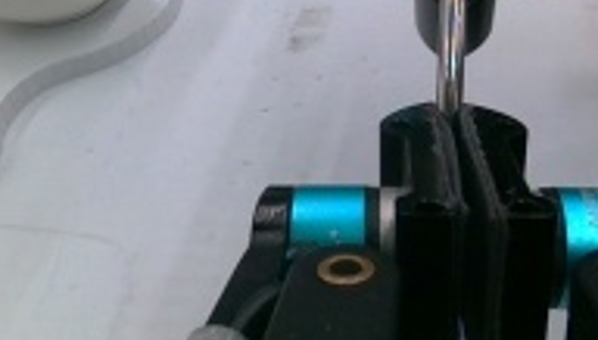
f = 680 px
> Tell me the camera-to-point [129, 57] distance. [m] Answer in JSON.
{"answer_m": 0.442}
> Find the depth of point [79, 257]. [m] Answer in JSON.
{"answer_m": 0.344}
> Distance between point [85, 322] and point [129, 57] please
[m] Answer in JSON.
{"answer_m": 0.186}
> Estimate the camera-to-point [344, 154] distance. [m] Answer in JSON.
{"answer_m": 0.379}
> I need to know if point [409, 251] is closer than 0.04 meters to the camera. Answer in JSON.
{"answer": false}
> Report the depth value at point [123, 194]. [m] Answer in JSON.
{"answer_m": 0.369}
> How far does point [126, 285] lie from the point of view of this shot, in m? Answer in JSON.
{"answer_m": 0.332}
